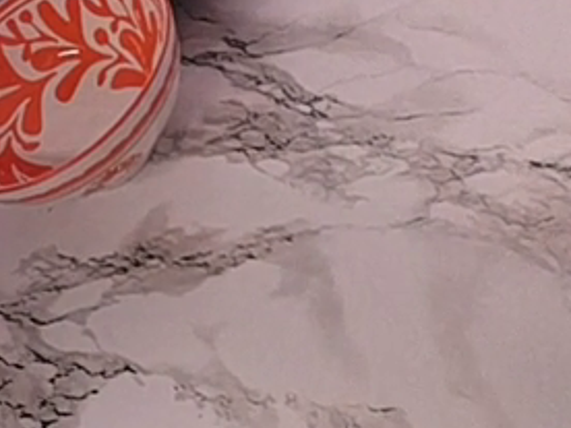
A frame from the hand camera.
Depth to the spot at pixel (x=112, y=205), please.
29.4 cm

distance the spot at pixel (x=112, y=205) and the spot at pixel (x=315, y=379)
11.8 cm

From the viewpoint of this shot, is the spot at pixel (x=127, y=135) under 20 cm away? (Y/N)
N

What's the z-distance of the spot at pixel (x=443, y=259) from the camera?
24.2 cm

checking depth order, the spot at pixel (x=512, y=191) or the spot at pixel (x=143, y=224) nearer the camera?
The spot at pixel (x=512, y=191)

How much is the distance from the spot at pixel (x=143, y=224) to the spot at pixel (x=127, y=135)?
5.5 cm

